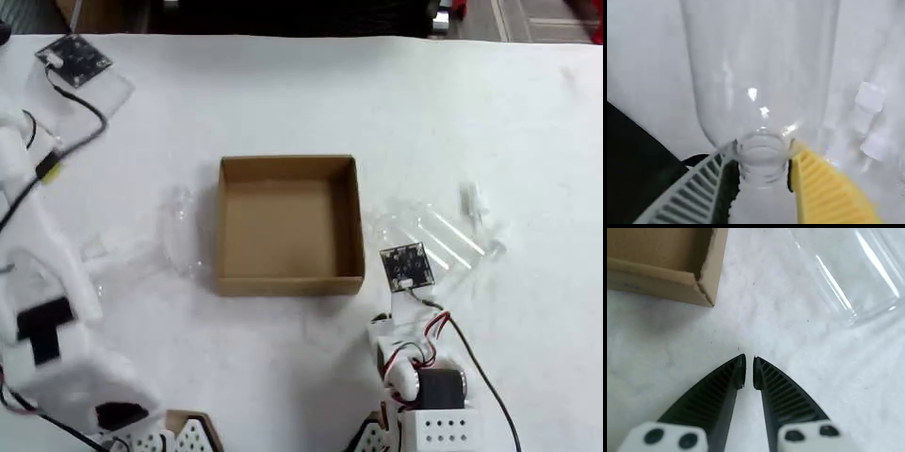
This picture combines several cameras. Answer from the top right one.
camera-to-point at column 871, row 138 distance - 26.1 centimetres.
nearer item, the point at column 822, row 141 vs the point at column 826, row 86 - The point at column 826, row 86.
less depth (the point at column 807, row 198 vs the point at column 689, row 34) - The point at column 807, row 198.
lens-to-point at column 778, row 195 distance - 31.1 centimetres.
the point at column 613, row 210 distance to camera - 31.4 centimetres.
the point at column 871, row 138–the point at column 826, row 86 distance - 6.5 centimetres.
